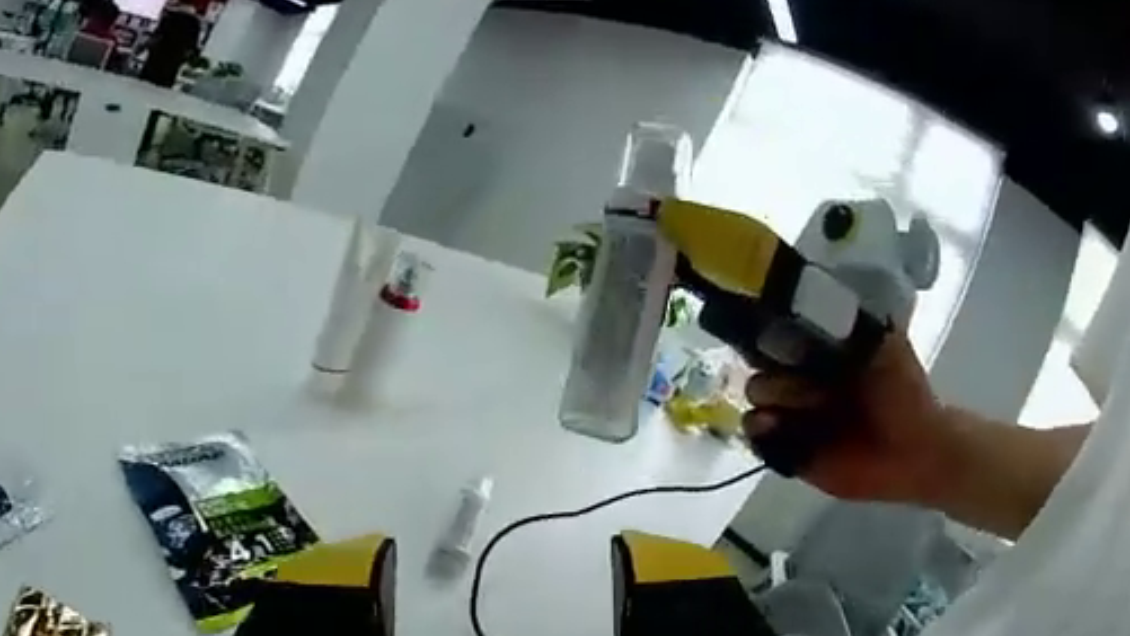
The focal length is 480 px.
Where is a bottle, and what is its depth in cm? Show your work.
Pixel: (623, 307)
Edges: (594, 272), (668, 290)
Apparent size = sqrt((668 - 594)^2 + (290 - 272)^2) = 76 px
Actual size: about 2.8 cm
Depth = focal length * actual size / apparent size = 480 * 2.8 / 76 = 17.7 cm
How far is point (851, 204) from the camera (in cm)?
20.1
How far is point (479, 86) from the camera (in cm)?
349.1
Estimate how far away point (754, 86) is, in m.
2.373
